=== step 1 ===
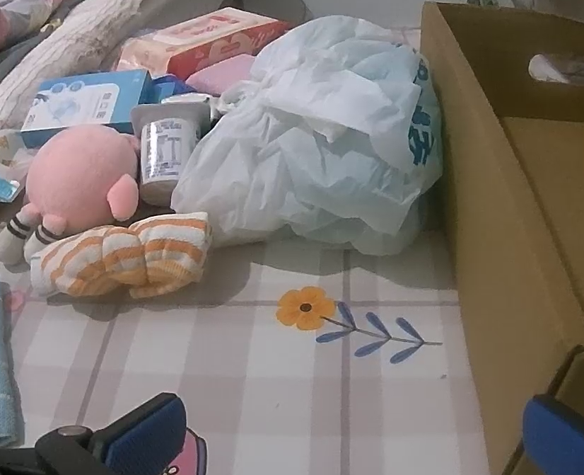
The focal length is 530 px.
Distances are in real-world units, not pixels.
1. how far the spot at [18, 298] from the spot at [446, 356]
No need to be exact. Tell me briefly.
Roughly 29 centimetres in a straight line.
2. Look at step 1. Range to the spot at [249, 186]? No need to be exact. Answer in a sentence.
The camera is 32 centimetres from the spot at [249, 186].
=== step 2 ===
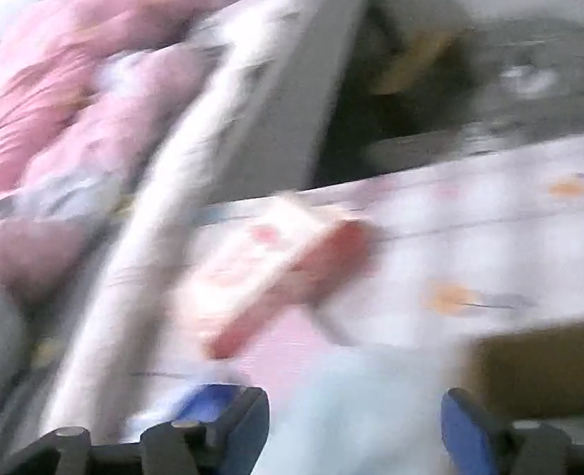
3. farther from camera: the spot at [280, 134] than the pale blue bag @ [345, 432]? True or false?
true
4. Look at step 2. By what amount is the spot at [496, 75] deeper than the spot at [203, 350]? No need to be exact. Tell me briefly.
About 96 centimetres further away.
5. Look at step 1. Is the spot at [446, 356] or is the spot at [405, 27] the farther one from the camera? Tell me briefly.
Farther: the spot at [405, 27]
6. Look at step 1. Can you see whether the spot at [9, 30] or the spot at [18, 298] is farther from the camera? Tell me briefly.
the spot at [9, 30]
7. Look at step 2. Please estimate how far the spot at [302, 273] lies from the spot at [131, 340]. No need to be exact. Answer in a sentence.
It's about 22 centimetres.
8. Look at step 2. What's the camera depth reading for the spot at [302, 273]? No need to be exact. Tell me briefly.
Looks like 48 centimetres.
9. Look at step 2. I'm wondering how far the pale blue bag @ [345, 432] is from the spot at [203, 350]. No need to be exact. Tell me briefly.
Just about 23 centimetres.
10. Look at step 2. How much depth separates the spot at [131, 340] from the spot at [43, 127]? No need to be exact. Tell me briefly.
by 63 centimetres
